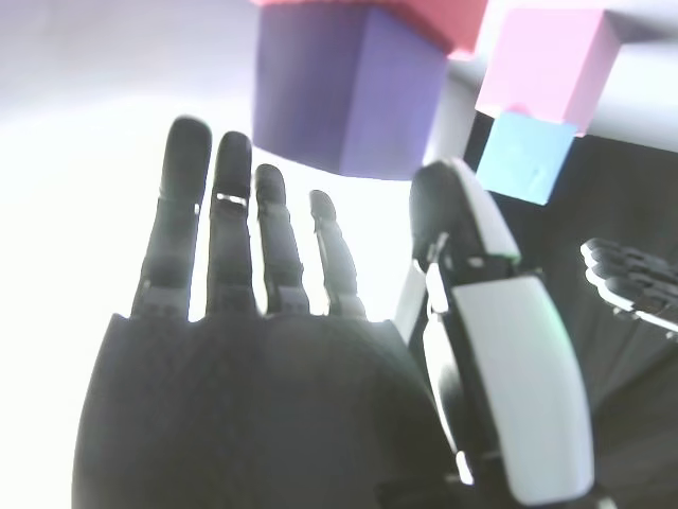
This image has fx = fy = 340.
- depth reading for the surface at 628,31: 19.7 centimetres
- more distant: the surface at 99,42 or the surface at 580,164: The surface at 580,164
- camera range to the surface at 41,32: 17.8 centimetres
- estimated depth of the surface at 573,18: 18.9 centimetres
